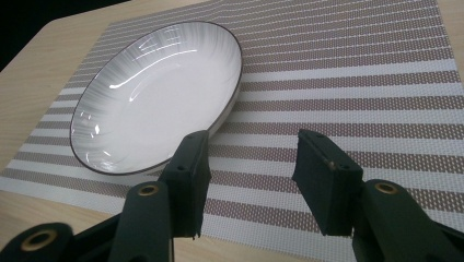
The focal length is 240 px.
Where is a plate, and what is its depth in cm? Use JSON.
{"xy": [160, 95], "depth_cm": 26.6}
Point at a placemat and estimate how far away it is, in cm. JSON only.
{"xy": [351, 75], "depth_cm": 19.8}
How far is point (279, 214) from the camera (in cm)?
16.0
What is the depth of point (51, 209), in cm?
23.2
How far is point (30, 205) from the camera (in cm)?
24.4
